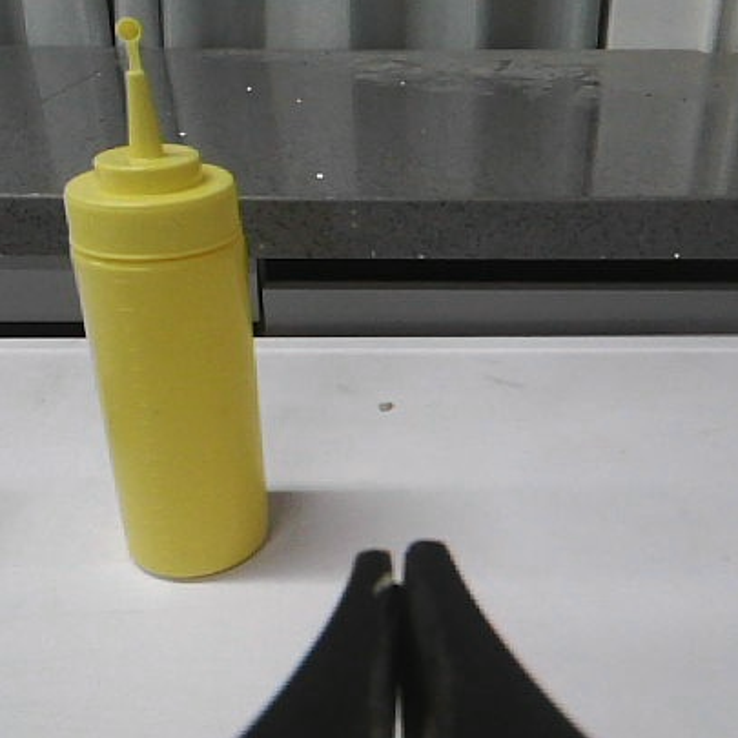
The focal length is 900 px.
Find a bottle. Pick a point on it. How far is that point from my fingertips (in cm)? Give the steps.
Where the fingertips would meet: pixel (423, 615), depth ≈ 11.7 cm
Bottle: pixel (157, 239), depth ≈ 30.9 cm
Ahead = object depth - fingertip depth = 30.9 - 11.7 = 19.2 cm
Right of the fingertips ≈ -8.6 cm
Down from the fingertips ≈ -7.6 cm
Total distance = √(ahead² + right² + down²) = √(19.2² + (-8.6)² + (-7.6)²) = 22.4 cm
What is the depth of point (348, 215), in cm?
55.1
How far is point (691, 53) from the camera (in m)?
1.026
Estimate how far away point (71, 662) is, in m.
0.338
